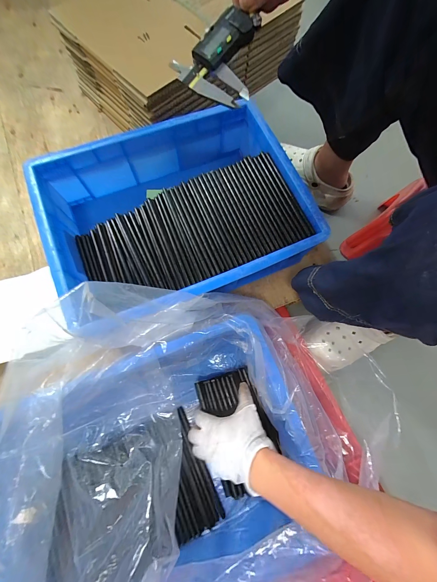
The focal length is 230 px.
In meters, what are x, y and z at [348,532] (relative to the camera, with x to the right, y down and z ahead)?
(0.112, 0.208, 0.200)

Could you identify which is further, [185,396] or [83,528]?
[185,396]

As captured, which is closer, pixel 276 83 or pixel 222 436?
pixel 222 436

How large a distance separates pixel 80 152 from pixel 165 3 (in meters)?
0.418

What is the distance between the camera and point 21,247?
45.3 cm

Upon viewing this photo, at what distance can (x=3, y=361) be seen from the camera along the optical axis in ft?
1.268

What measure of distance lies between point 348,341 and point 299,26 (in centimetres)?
72.3

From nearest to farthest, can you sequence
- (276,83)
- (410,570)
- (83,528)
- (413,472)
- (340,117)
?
(410,570) < (83,528) < (340,117) < (413,472) < (276,83)

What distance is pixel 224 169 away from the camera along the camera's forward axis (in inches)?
15.71

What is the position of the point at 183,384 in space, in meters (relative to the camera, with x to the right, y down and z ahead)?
(-0.064, 0.172, 0.427)

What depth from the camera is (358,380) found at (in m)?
0.386

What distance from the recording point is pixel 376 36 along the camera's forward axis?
0.291 meters

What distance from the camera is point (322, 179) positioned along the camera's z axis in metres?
0.575

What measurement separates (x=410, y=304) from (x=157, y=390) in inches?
15.38

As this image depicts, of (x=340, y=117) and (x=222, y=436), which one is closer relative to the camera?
(x=222, y=436)

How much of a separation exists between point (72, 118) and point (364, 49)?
601mm

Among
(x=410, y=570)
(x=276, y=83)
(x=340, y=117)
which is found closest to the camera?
(x=410, y=570)

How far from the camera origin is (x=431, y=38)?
10.34 inches

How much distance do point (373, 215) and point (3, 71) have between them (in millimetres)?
1074

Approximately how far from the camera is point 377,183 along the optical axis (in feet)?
2.393

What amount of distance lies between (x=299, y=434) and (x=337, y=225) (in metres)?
0.579

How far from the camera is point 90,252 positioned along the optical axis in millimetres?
430

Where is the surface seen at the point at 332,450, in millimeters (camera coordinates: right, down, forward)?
(162, 226, 330)
